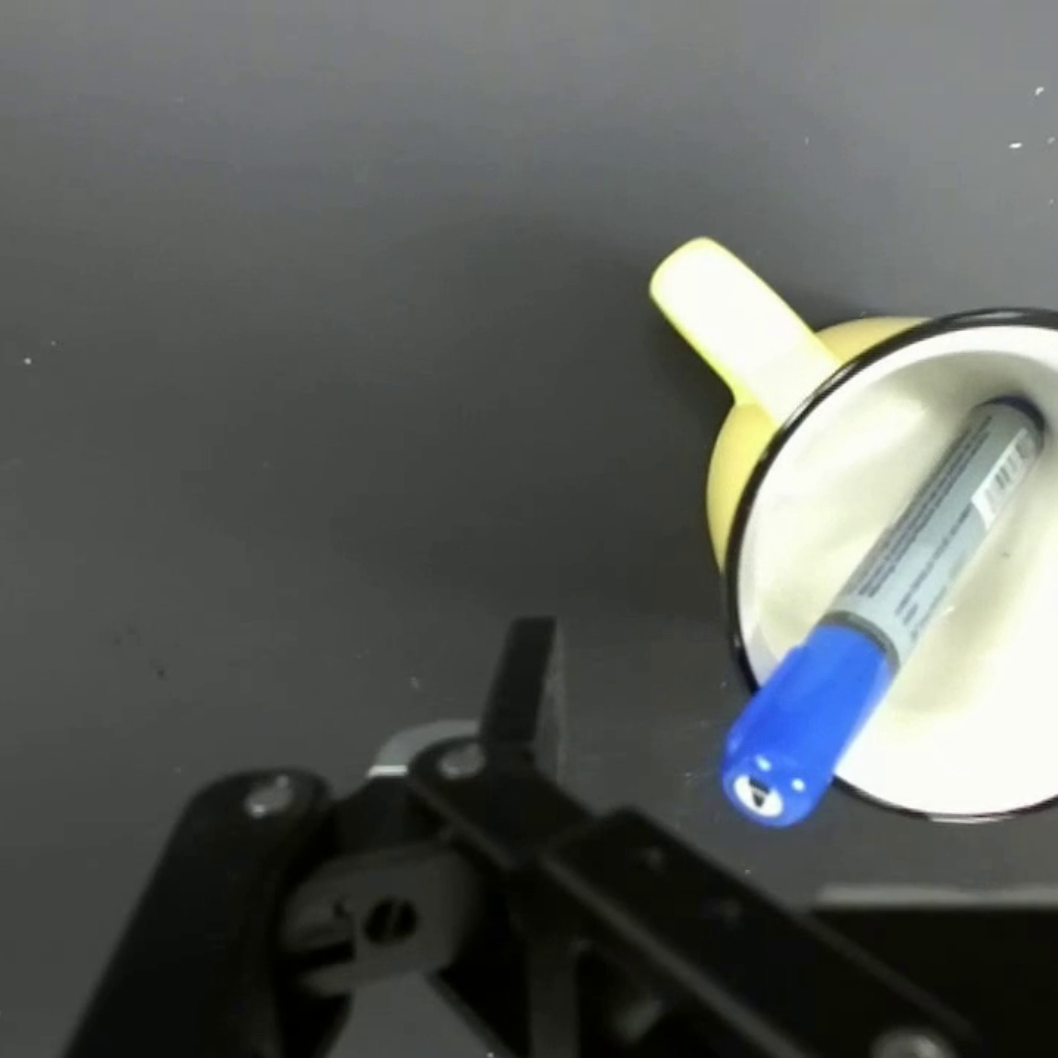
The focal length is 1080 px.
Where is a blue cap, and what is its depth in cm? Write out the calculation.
Position in the image: (810, 707)
Opposite edges: (755, 694), (845, 749)
Size in pixels = sqrt((845 - 755)^2 + (749 - 694)^2) = 105 px
Actual size ≈ 1.8 cm
Distance from the camera = focal length * actual size / size in pixels = 1080 * 1.8 / 105 = 18.5 cm
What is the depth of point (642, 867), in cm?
9.1
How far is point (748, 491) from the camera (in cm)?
19.1
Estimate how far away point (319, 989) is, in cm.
10.9
